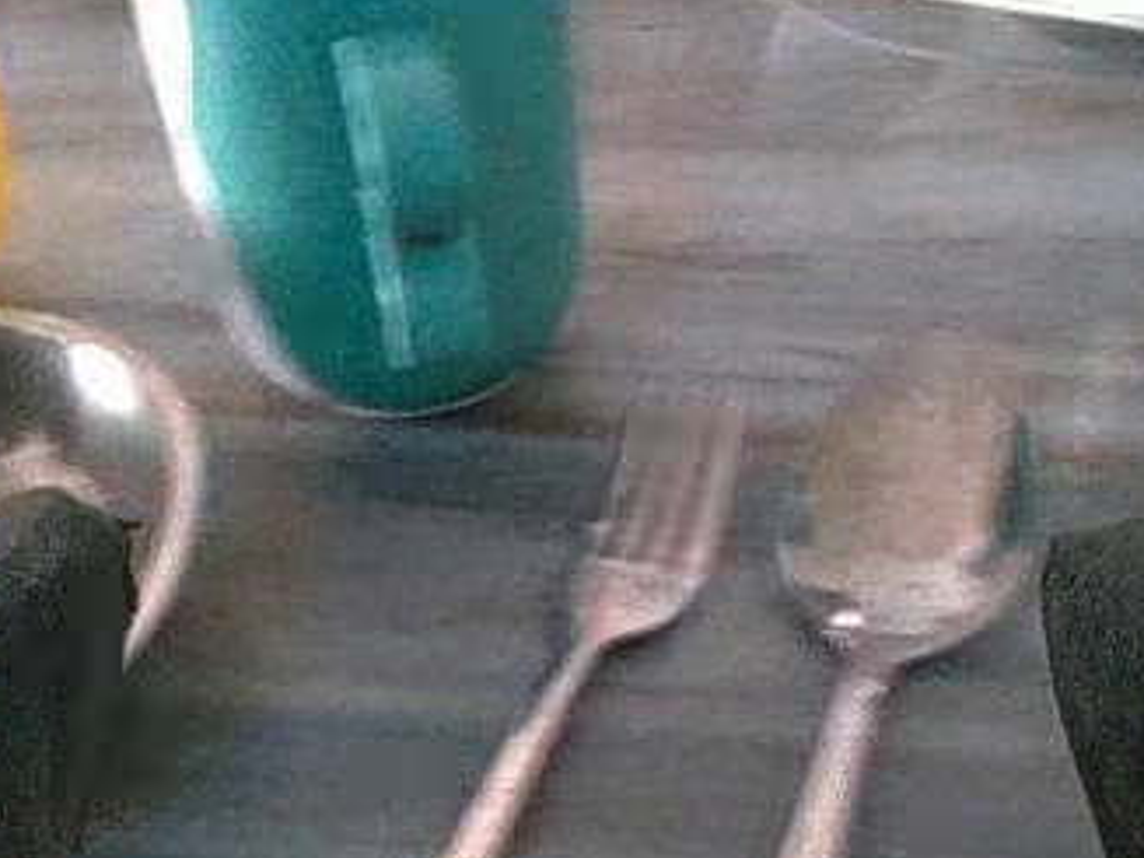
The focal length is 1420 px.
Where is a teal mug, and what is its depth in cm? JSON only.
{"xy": [355, 19], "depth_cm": 22.0}
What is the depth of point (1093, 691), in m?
0.092
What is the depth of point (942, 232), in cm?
31.4
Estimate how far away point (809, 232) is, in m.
0.321
